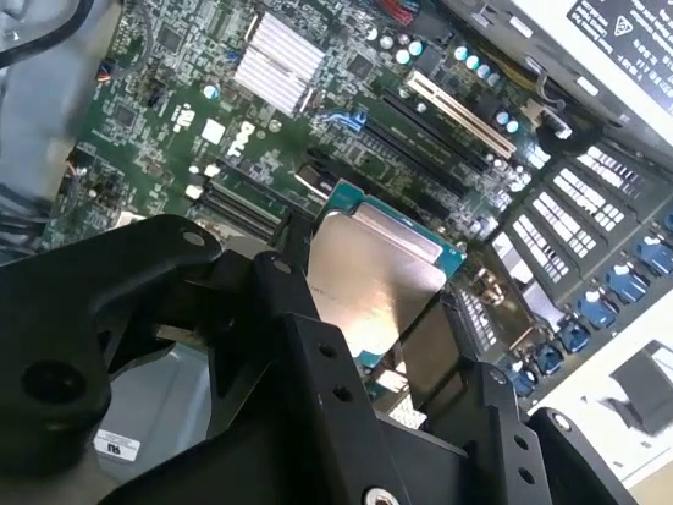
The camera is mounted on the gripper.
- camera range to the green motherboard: 32.5 centimeters
